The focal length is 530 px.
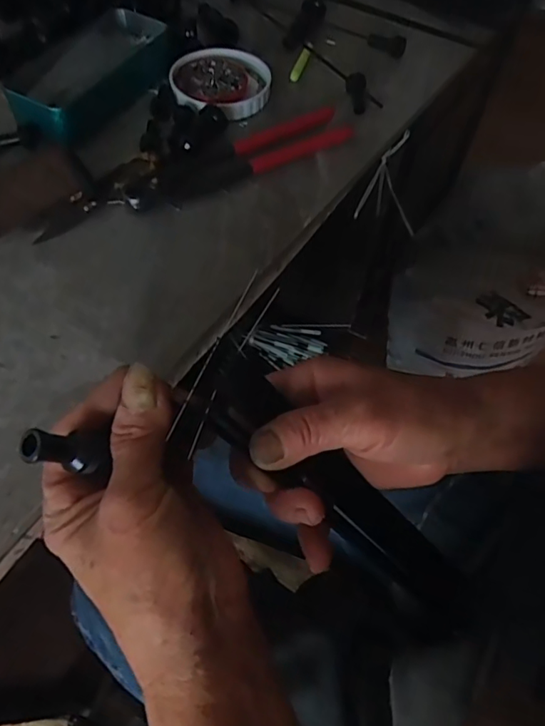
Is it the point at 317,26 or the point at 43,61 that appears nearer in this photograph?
the point at 43,61

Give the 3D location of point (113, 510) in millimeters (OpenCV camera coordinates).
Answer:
(-62, 58, 206)

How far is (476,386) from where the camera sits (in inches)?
10.98

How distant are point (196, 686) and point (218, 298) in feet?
0.772

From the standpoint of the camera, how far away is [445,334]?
3.400ft

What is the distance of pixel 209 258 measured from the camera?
384 mm

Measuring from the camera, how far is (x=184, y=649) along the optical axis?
0.639 ft

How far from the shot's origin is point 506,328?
3.180 ft

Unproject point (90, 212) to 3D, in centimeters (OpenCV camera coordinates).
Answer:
(-13.7, -11.3, 39.8)

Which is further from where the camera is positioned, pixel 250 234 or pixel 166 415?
pixel 250 234

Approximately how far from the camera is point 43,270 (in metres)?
0.371

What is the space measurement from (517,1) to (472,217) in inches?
14.28

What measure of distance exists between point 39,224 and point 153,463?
0.843 ft

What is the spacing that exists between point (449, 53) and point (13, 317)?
0.519 metres

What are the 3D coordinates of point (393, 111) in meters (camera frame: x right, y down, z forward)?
(0.112, -0.232, 0.488)

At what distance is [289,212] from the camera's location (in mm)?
416

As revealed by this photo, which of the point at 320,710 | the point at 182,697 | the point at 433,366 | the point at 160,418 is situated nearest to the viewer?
the point at 182,697

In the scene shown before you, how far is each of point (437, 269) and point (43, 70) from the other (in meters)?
0.767

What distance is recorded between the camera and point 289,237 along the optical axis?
396 millimetres

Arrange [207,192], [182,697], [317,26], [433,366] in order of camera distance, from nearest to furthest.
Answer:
1. [182,697]
2. [207,192]
3. [317,26]
4. [433,366]

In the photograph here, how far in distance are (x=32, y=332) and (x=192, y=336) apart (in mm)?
103

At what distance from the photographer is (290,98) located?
0.495 m

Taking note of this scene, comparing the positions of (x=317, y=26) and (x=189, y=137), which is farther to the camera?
(x=317, y=26)
